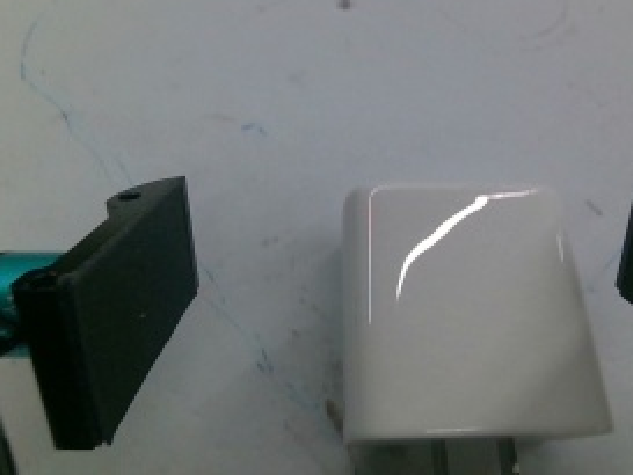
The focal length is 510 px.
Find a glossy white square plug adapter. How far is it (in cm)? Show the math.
Position in the image: (471, 360)
Opposite edges: (475, 187), (478, 437)
Span in the image = √((478 − 475)² + (437 − 187)²) = 250 px
Actual span ≈ 4.7 cm
Depth = focal length × actual span / span in the image = 510 × 4.7 / 250 = 9.6 cm
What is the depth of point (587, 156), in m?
0.145
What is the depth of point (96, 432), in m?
0.066
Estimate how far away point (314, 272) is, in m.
0.123
